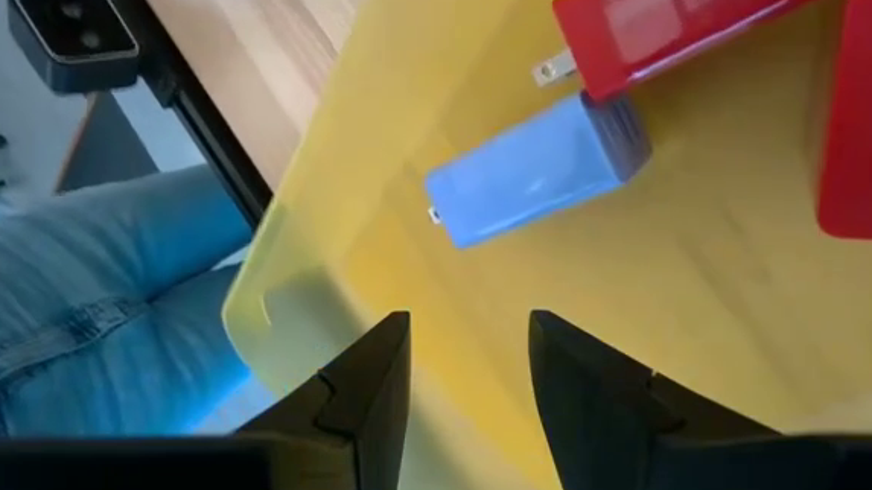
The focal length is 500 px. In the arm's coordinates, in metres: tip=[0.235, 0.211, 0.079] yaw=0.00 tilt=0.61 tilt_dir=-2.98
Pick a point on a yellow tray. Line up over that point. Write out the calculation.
Yellow tray: at (693, 267)
Going straight down, the gripper lands at: (603, 208)
Gap right in the picture ≈ 0.033 m
Gap up in the picture ≈ -0.015 m
Picture right, in the arm's axes = (cos(yaw), sin(yaw)) = (cos(0.00), sin(0.00)) = (1.000, 0.000)
Picture up, in the arm's axes = (-sin(yaw), cos(yaw)) = (0.000, 1.000)
Move = gap right × picture right + gap up × picture up = 0.033 × (1.000, 0.000) + (-0.015) × (0.000, 1.000) = (0.033, -0.015) m
New position = tip + move = (0.235, 0.211) + (0.033, -0.015) = (0.268, 0.196) m
Length of the move = √(0.033² + (-0.015)²) = 0.036 m
Lined up before the move (within 0.02 m)? 0.036 ≥ 0.02, so no
